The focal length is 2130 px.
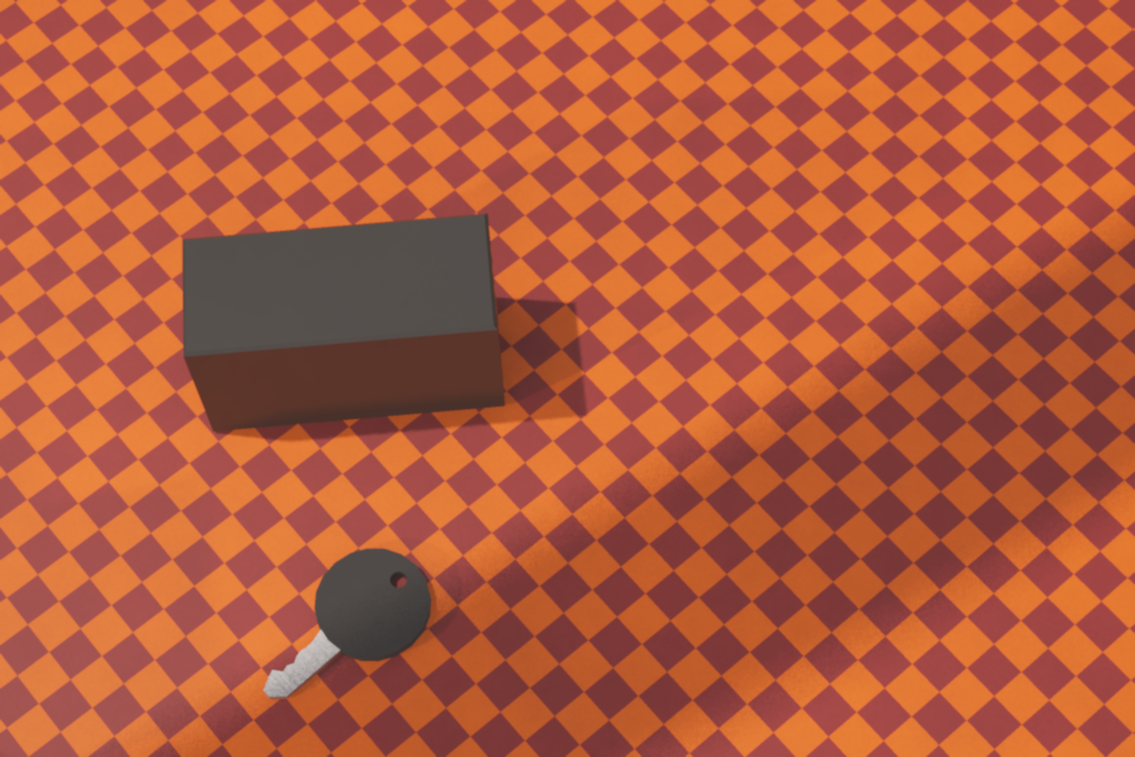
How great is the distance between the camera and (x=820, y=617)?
0.499m

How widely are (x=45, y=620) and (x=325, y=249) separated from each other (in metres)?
0.110

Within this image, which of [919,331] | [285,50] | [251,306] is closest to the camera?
[251,306]

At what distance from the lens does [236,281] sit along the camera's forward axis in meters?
0.492

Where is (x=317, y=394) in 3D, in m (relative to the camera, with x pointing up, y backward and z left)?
(-0.004, -0.508, 0.059)

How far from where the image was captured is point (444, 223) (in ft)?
1.634

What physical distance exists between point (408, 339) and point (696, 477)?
8.0cm

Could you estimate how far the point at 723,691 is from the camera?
49.2 cm

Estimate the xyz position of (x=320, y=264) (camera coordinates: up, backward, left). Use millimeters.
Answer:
(26, -494, 57)

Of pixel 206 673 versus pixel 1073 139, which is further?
pixel 1073 139

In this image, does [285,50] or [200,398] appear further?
[285,50]

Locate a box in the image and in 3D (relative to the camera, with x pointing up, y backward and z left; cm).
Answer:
(342, 322), at (1.3, -48.7, 5.1)

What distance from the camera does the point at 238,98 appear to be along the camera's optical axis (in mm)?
565

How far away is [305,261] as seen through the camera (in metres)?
0.494

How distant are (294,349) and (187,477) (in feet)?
0.173

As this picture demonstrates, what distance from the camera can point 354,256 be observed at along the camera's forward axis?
495 millimetres

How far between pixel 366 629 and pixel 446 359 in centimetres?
6.6

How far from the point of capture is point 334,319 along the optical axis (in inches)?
19.19
